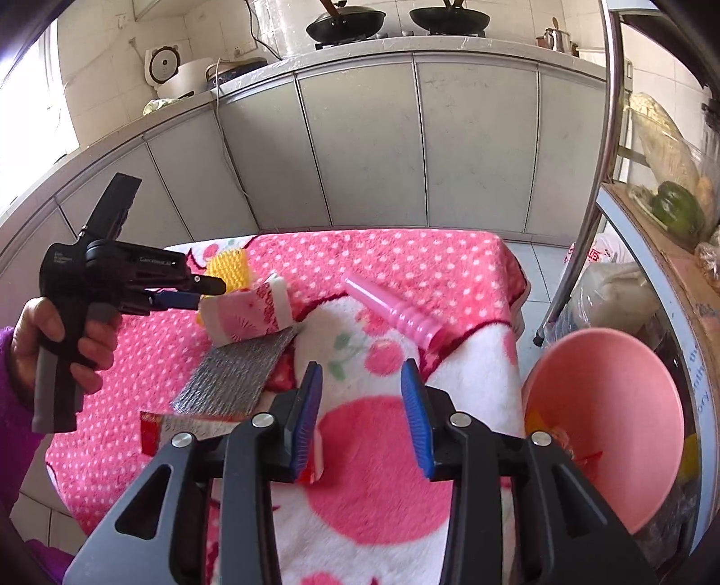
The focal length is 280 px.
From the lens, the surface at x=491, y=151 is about 75.4 cm away.
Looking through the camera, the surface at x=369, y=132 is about 81.5 cm away.
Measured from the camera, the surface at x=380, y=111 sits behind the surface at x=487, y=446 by 68.6 cm.
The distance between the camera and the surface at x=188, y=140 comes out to 73.5 cm.
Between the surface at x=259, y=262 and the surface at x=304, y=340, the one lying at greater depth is the surface at x=259, y=262.
